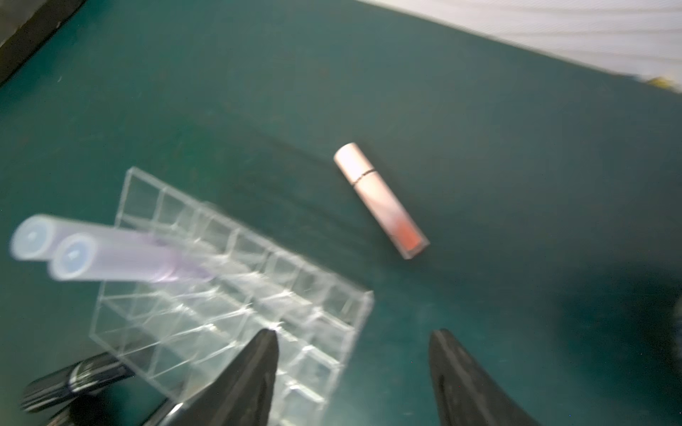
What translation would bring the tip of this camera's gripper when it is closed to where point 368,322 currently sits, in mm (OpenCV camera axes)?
(14, 24, 72)

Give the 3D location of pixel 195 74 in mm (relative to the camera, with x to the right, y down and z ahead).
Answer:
(-151, -123, 236)

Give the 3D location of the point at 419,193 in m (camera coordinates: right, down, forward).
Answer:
(0.055, -0.010, 0.186)

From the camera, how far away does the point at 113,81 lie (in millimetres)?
243

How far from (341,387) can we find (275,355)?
3.80 inches

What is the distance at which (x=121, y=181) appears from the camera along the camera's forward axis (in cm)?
21.3

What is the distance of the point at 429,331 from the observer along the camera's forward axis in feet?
0.534

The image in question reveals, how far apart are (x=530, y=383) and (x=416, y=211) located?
123 mm

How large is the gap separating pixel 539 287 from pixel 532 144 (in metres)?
0.101

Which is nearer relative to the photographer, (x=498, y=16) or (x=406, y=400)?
(x=406, y=400)

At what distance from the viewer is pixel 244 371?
0.075 m

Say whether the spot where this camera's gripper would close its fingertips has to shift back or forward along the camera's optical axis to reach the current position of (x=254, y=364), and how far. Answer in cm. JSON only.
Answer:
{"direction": "back", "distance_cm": 1.8}

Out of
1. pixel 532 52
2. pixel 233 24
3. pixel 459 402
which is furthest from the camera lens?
pixel 233 24

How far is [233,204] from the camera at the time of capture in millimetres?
198

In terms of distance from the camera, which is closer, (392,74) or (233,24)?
(392,74)

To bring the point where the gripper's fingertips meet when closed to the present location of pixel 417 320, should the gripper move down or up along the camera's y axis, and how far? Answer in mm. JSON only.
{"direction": "down", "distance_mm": 22}

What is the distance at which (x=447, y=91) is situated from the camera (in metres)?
0.206

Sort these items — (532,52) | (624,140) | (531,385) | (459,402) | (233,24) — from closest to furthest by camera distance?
(459,402) < (531,385) < (624,140) < (532,52) < (233,24)

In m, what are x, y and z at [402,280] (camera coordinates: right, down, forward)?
(0.039, 0.049, 0.172)

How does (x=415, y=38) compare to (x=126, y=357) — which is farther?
(x=415, y=38)

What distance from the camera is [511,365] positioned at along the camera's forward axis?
0.154 meters

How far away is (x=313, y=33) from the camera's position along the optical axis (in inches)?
9.26

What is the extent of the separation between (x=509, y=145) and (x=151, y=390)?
1.034 ft

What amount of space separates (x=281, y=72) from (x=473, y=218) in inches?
8.13

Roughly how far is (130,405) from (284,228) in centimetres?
15.7

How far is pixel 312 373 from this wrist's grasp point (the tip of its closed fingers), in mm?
89

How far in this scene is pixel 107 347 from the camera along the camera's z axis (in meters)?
0.172
